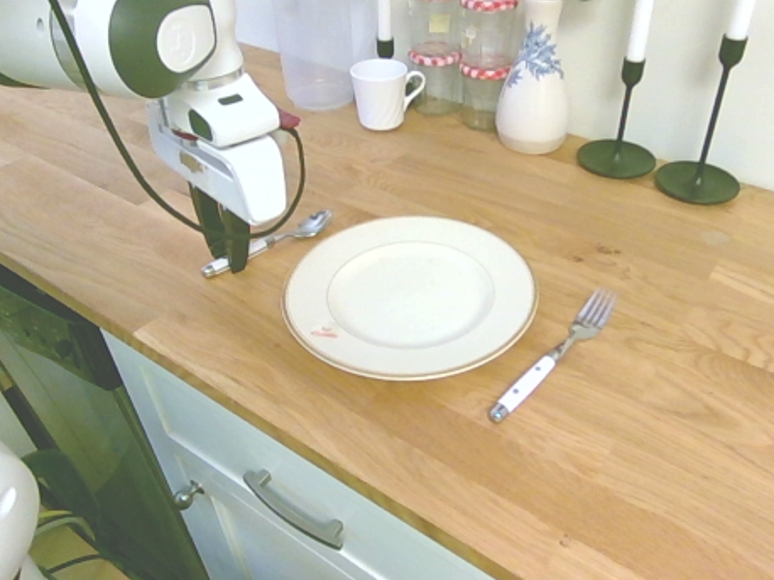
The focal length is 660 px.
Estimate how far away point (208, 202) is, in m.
0.700
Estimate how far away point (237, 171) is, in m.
0.575
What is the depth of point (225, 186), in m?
0.617
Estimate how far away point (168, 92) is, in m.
0.503
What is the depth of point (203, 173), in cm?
64.1
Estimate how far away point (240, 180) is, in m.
0.579
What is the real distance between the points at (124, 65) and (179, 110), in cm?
11.1
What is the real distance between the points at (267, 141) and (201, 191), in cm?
13.7
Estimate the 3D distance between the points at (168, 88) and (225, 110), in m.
0.074
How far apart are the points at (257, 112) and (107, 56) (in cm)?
13.8
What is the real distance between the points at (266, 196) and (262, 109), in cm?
7.7
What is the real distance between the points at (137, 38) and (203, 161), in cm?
18.0
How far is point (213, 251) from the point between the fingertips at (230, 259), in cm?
2.2
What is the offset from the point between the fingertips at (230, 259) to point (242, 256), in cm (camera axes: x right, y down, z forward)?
2.2, -0.3, -3.1
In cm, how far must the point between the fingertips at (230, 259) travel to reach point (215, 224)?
4.2
